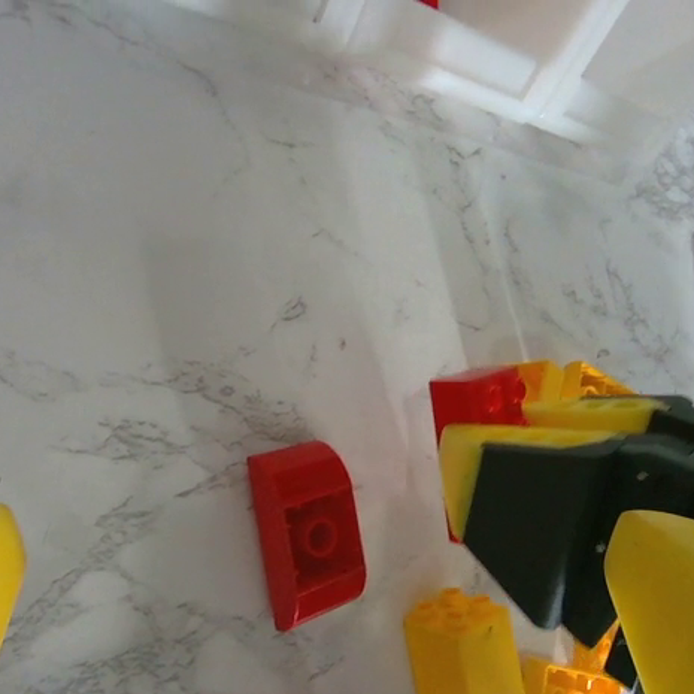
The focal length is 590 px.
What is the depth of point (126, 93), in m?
0.208
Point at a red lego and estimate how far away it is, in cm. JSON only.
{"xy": [305, 511], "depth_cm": 20.5}
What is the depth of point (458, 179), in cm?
30.4
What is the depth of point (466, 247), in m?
0.301
